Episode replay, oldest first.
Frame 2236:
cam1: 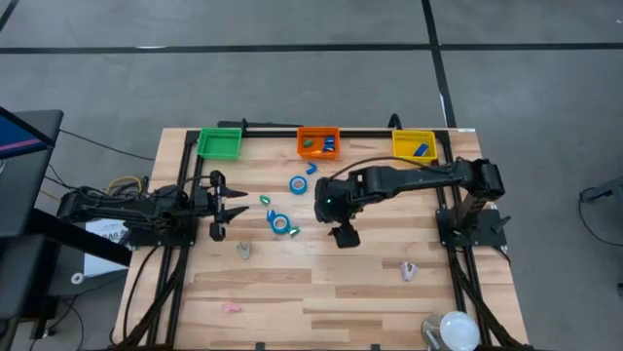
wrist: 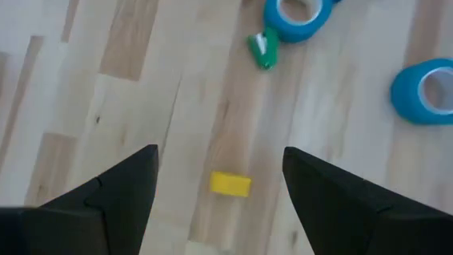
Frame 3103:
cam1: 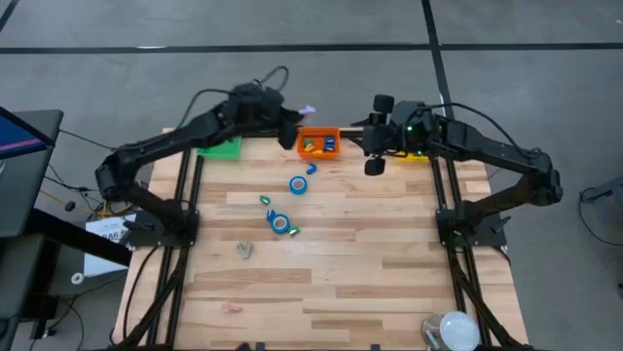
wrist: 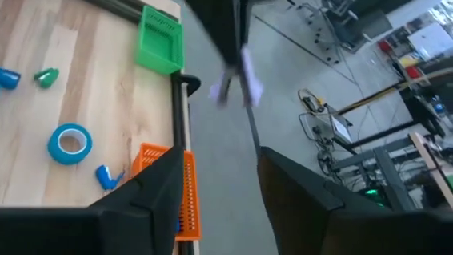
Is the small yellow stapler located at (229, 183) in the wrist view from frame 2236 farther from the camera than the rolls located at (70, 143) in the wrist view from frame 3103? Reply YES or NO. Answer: NO.
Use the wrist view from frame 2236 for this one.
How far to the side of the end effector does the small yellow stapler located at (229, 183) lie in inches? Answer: Right by 0.8 inches.
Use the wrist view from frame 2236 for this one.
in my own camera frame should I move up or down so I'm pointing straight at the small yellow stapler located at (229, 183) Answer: Down.
